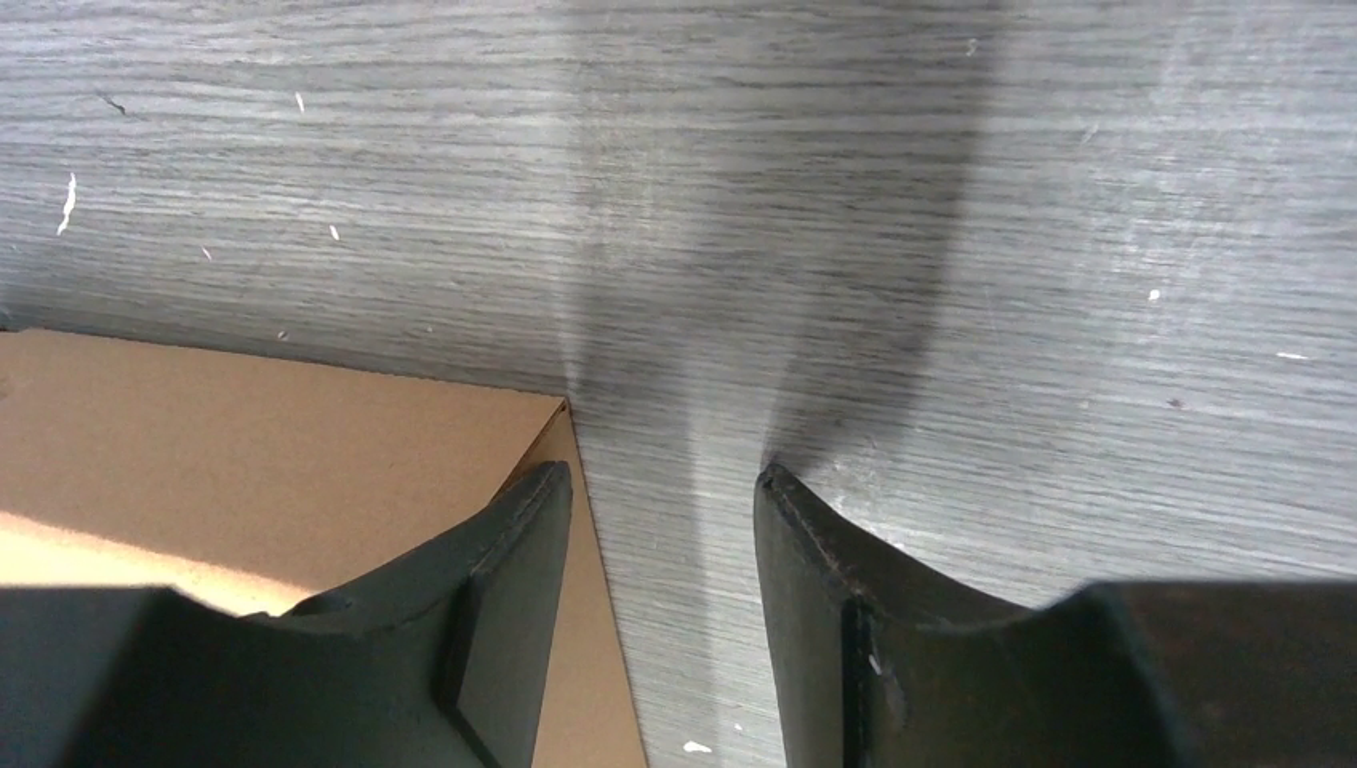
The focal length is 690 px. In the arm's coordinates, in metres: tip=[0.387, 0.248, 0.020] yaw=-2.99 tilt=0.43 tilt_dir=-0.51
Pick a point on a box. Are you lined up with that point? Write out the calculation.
Box: at (228, 476)
Where the gripper would land: (668, 454)
Error right in the picture ≈ -0.082 m
Error up in the picture ≈ 0.005 m (measured in the arm's xy plane; from this camera angle, the point appears below the landing spot)
Picture right, in the arm's axes = (cos(yaw), sin(yaw)) = (cos(-2.99), sin(-2.99)) = (-0.989, -0.151)
Picture up, in the arm's axes = (-sin(yaw), cos(yaw)) = (0.151, -0.989)
Move = error right × picture right + error up × picture up = -0.082 × (-0.989, -0.151) + 0.005 × (0.151, -0.989) = (0.082, 0.007) m
Target = tip + move = (0.387, 0.248) + (0.082, 0.007) = (0.469, 0.255) m
Length of the move = √(0.082² + 0.007²) = 0.082 m
Lined up (within 0.02 m)? 0.082 ≥ 0.02, so no
